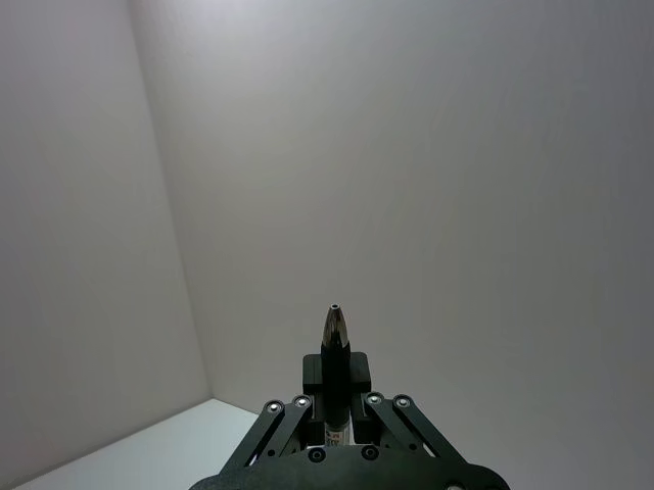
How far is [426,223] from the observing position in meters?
0.441

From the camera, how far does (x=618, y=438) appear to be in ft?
1.106

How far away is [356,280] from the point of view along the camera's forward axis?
0.534 meters

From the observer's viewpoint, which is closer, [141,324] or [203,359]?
[141,324]

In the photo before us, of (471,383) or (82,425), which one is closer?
(471,383)

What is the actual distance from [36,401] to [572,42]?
0.860 metres

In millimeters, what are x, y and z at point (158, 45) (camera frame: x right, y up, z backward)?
(-315, 381, -759)

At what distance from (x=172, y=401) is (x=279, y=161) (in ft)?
1.884

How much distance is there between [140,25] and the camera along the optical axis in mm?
789

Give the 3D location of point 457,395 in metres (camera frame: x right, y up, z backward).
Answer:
(0.150, -0.169, -0.451)

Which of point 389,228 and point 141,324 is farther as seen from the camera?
point 141,324

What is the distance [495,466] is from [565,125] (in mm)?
353

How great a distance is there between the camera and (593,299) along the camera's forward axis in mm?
334

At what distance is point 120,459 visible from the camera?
704 mm

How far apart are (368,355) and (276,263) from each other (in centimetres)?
20.8

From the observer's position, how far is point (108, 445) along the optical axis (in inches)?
30.09

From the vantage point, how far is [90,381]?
0.721 metres

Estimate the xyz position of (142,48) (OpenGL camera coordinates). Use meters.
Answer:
(-0.366, 0.397, -0.802)

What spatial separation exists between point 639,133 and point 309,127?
1.173ft

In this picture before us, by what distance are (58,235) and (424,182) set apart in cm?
60.6

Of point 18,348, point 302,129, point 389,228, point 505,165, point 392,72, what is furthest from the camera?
point 18,348

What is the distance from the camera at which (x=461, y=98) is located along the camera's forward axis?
15.22 inches

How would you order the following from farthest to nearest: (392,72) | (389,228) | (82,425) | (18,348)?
(82,425) → (18,348) → (389,228) → (392,72)
